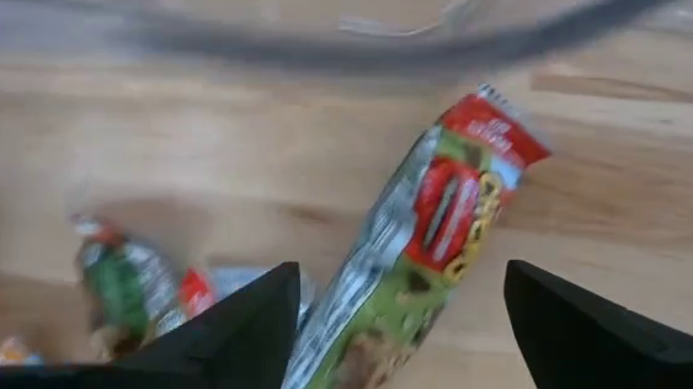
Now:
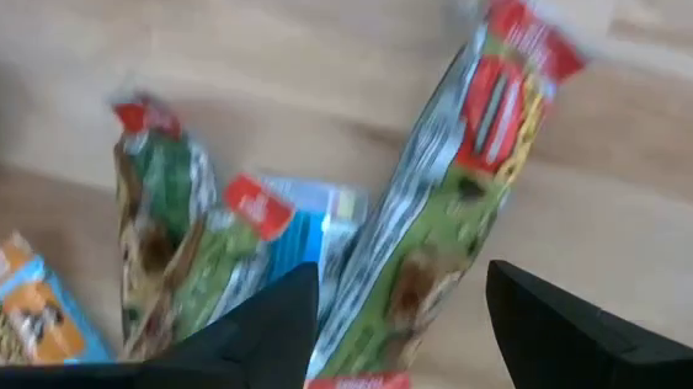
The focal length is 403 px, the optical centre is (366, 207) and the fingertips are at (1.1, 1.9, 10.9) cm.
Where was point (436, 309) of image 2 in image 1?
[385, 386]
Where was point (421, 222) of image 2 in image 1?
[372, 303]
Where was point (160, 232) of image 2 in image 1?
[123, 335]
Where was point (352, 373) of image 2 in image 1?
out of view
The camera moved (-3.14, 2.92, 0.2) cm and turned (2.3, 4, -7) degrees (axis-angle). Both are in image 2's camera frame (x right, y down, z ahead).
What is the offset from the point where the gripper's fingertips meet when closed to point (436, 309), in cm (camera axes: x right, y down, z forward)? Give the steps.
In image 1: (385, 386)
Lens distortion: small
Without the rotation = (385, 386) rotated by (-2.3, -4, 7) degrees = (334, 405)
Disparity in x = 334 - 436 = -102 px
Pixels from centre = 334 - 366 = -32 px
Depth = (focal length × move right - pixels from centre × move ahead) / disparity = (403 × (-3.14) - (-32) × 0.2) / (-102) = (-1265.42 - (-6.4)) / (-102) = -1259.02 / (-102) = 12.3 cm
Right of the camera = (x - centre x) × depth / focal length = (436 - 366) × 12.3 / 403 = 2.1 cm
Down from the camera = (y - centre y) × depth / focal length = (309 - 207) × 12.3 / 403 = 3.1 cm
Offset = (right, down, depth) - fingertips = (2.1, 3.1, 12.3) - (1.1, 1.9, 10.9) = (1.0, 1.2, 1.4) cm
Is that point where the fingertips would close? maybe
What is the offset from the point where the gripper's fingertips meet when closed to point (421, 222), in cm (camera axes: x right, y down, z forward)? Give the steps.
In image 1: (372, 303)
Lens distortion: small
Without the rotation = (372, 303) rotated by (-2.3, -4, 7) degrees = (331, 319)
Disparity in y = 319 - 222 = 97 px
Pixels from centre = 319 - 207 = 112 px
Depth = (focal length × move down - pixels from centre × move ahead) / disparity = (403 × 2.92 - 112 × 0.2) / 97 = (1176.76 - 22.4) / 97 = 1154.36 / 97 = 11.9 cm
Right of the camera = (x - centre x) × depth / focal length = (421 - 366) × 11.9 / 403 = 1.6 cm
Down from the camera = (y - centre y) × depth / focal length = (222 - 207) × 11.9 / 403 = 0.4 cm
Offset = (right, down, depth) - fingertips = (1.6, 0.4, 11.9) - (1.1, 1.9, 10.9) = (0.5, -1.5, 1.0) cm
Is that point where the fingertips would close? no
